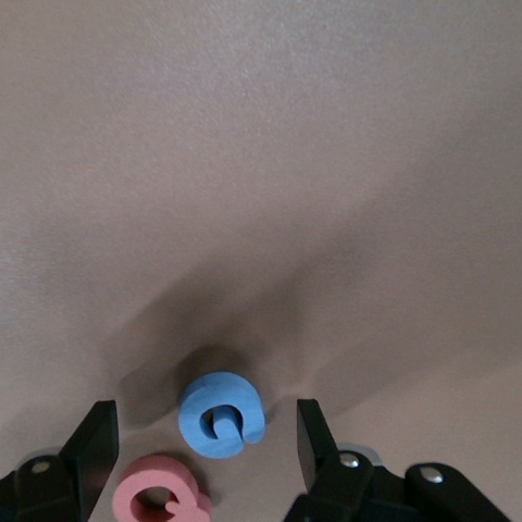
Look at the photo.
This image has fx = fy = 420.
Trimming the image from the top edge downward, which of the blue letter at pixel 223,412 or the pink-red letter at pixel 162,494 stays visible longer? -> the pink-red letter
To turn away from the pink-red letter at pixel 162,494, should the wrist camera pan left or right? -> right
